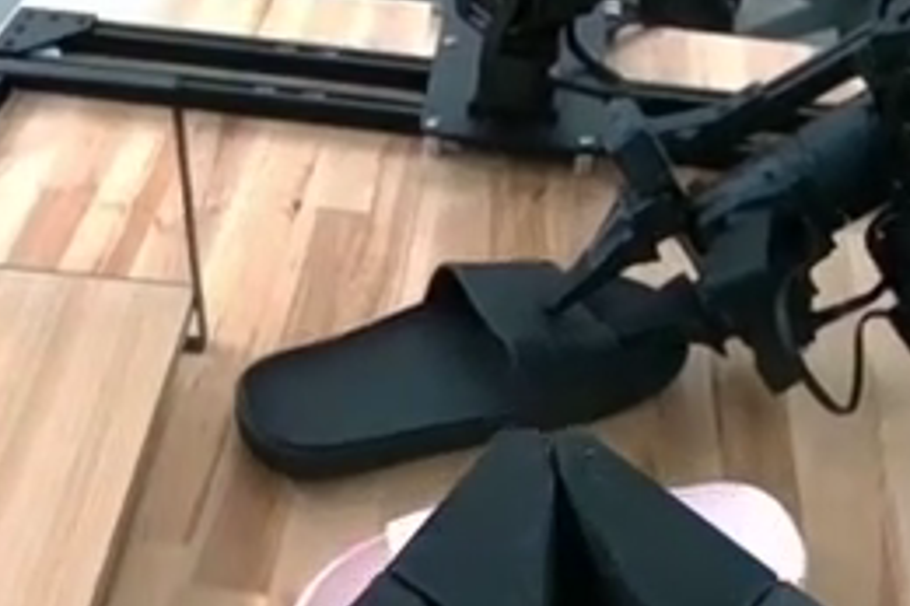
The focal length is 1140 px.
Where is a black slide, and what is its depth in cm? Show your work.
Location: (474, 366)
Endpoints: (238, 406), (665, 311)
Size in pixels = sqrt((665 - 238)^2 + (406 - 311)^2) = 437 px
True size: about 24.4 cm
Depth = focal length * true size / size in pixels = 1140 * 24.4 / 437 = 63.7 cm
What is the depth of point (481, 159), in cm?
82.0
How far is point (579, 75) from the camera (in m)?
0.83
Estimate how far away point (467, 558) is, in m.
0.08
